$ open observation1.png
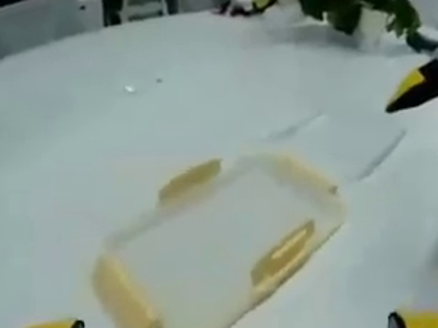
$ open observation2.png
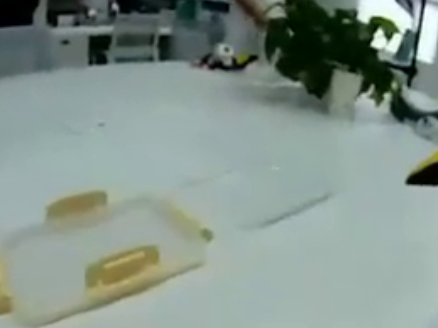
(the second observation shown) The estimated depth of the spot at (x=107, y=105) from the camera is 697 mm.
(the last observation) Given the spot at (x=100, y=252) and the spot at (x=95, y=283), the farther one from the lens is the spot at (x=100, y=252).
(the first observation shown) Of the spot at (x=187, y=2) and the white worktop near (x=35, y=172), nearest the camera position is the white worktop near (x=35, y=172).
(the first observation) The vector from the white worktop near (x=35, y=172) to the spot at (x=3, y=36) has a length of 760 mm.
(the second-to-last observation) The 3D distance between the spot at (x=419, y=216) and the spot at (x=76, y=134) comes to 385 mm.
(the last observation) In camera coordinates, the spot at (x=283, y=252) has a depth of 326 mm.
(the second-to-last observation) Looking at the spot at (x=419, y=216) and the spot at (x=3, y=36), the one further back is the spot at (x=3, y=36).
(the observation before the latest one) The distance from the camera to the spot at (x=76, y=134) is 364 mm.
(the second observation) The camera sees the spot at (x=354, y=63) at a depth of 810 mm.
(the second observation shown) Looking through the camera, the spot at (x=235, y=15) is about 1587 mm away.
